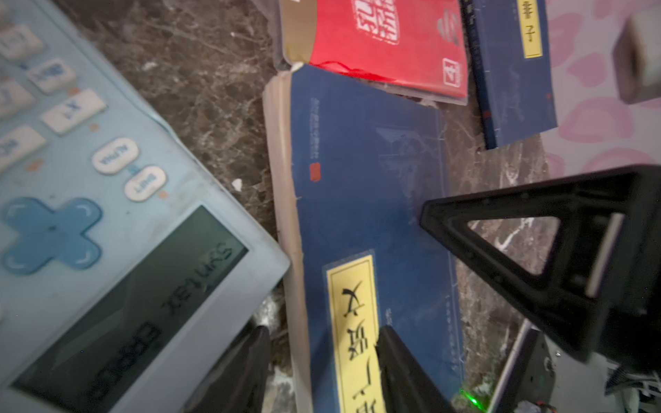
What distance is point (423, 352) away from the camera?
0.146 meters

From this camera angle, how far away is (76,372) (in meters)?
0.061

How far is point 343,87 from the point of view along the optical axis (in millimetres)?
110

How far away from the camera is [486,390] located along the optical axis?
0.211m

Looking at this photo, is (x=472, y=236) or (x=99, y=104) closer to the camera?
(x=99, y=104)

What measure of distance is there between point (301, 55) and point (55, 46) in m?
0.083

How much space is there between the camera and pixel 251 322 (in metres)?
0.101

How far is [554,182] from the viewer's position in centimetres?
9.8

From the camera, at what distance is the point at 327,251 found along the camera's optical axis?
10.3 centimetres

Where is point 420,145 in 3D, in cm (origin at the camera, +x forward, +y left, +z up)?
(15.2, -5.7, 3.7)

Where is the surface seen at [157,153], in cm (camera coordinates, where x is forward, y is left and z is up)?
(7.1, 5.5, 1.6)

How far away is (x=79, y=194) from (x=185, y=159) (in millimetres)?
28

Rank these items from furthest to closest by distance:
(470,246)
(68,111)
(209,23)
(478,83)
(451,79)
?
(478,83), (451,79), (470,246), (209,23), (68,111)

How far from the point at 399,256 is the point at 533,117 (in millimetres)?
247

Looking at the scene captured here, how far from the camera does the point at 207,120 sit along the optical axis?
93mm

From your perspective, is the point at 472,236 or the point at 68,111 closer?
the point at 68,111

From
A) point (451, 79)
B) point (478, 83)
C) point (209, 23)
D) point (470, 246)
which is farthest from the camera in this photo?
point (478, 83)

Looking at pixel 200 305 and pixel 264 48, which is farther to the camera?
pixel 264 48

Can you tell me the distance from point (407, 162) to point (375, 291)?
0.073m

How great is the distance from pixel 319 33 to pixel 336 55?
0.49 inches

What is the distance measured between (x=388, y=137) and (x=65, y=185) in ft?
0.423

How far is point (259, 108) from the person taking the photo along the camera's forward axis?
0.106m

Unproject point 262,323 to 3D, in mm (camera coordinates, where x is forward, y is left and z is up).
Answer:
(104, 31, -49)
